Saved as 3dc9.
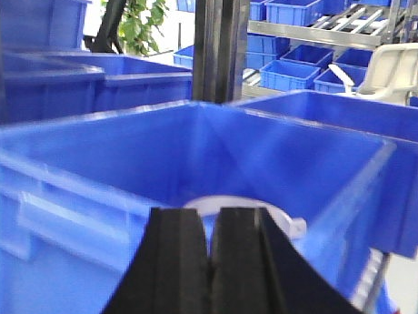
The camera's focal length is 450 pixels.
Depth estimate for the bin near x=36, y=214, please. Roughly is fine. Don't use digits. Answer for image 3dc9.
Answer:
Thirty-three centimetres.
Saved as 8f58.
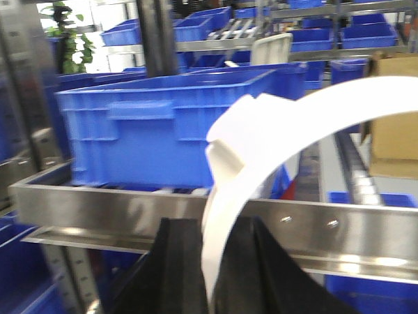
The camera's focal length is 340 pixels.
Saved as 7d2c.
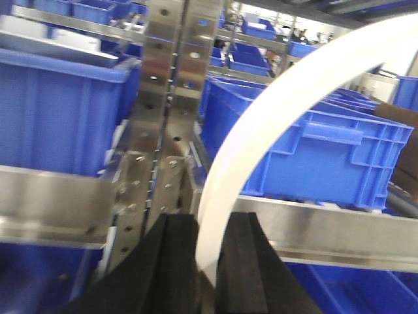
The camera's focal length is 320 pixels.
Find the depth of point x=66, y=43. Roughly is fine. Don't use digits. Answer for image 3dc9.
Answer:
One hundred twenty-two centimetres.
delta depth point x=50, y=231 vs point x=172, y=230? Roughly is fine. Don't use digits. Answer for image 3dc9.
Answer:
Twenty-two centimetres.
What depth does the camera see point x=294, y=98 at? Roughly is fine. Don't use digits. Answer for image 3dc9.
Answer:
One hundred four centimetres.
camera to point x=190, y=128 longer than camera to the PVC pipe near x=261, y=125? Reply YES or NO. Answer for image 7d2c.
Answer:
YES.
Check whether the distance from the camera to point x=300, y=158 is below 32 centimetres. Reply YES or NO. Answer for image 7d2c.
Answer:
NO.
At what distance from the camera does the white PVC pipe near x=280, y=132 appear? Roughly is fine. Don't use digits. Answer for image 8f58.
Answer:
Ten centimetres.
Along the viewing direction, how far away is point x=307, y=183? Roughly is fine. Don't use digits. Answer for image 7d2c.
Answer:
Fifty-eight centimetres.
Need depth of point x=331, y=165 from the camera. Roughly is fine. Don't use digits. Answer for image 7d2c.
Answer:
Fifty-seven centimetres.
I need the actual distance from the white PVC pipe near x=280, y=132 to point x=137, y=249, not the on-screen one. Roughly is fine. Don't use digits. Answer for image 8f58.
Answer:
Fifty centimetres.
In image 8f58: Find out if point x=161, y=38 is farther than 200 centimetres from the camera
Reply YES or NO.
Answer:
NO.
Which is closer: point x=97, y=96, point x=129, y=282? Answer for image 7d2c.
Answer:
Point x=129, y=282.
